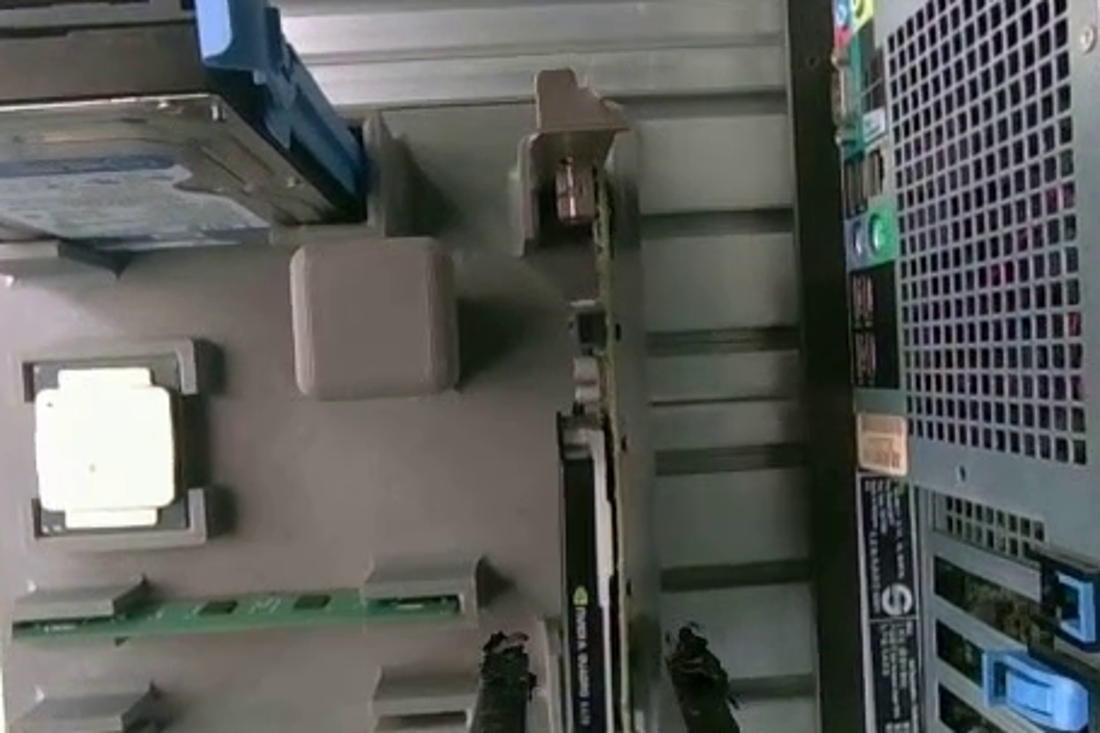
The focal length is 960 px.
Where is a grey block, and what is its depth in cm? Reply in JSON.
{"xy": [375, 320], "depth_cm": 17.3}
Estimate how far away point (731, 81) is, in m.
0.320
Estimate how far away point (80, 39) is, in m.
0.160
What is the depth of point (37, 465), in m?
0.293
